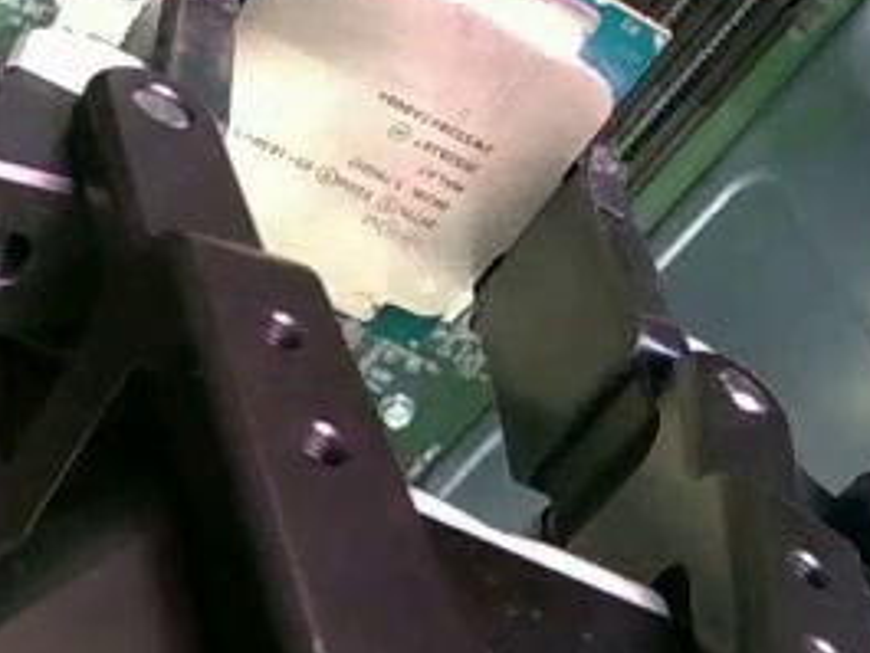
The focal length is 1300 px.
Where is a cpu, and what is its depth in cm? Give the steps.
Pixel: (428, 129)
Opposite edges: (239, 13), (548, 195)
Apparent size = √((548 - 239)² + (195 - 13)²) = 359 px
True size ≈ 4.2 cm
Depth = focal length × true size / apparent size = 1300 × 4.2 / 359 = 15.2 cm
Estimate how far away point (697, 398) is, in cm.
11.9
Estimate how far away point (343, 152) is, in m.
0.148
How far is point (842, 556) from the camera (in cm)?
9.9
